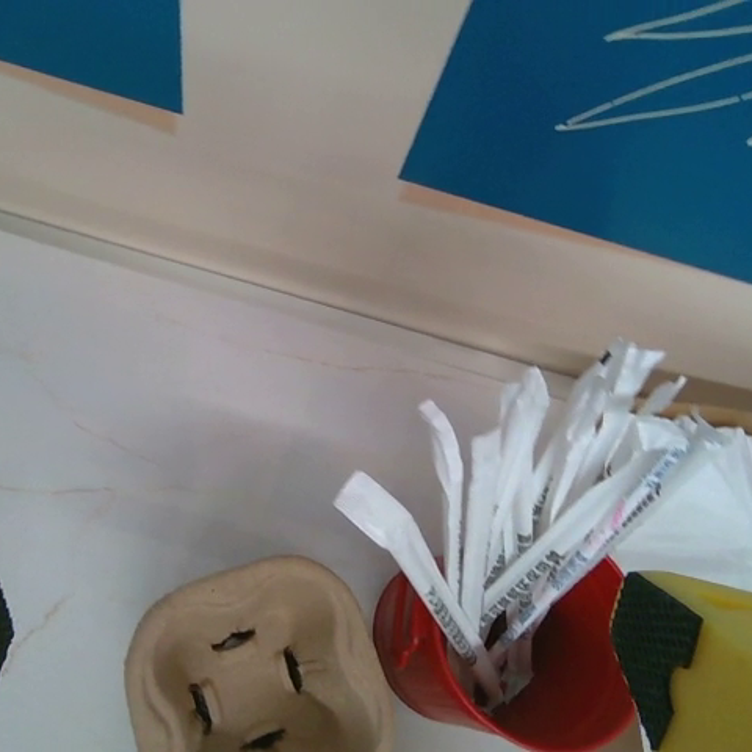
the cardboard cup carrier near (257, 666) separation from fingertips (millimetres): 226
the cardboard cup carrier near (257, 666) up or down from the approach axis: down
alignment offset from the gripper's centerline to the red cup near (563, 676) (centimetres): right by 13, down by 20
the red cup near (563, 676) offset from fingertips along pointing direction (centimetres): 14
